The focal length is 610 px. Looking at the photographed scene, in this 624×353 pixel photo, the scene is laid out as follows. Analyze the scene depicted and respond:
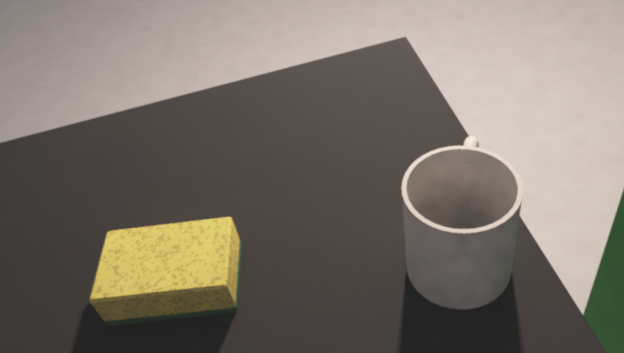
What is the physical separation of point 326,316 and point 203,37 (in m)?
1.966

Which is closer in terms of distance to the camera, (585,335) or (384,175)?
(585,335)

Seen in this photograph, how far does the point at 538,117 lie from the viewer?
1.721m

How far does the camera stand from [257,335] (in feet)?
1.458

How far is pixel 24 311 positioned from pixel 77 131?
218 millimetres

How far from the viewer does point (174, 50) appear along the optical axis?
223.7 cm

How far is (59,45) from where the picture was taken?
2384mm

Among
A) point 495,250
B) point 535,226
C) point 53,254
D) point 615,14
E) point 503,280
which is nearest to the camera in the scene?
point 495,250

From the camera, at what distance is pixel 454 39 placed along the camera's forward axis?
2.033m

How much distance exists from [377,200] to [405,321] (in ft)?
0.380

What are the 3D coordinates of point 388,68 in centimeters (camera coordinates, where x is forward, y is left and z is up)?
(63.8, -8.0, 11.2)

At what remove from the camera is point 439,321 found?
43.1 centimetres

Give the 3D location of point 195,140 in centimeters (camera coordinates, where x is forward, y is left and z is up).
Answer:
(60.4, 11.4, 3.5)

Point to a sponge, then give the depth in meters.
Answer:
(168, 272), 0.451 meters

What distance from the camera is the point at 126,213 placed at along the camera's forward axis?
1.803 ft

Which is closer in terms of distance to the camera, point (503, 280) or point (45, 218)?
point (503, 280)

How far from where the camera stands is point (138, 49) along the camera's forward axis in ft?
7.468

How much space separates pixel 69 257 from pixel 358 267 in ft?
0.811

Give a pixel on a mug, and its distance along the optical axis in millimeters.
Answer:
(461, 203), 462 millimeters
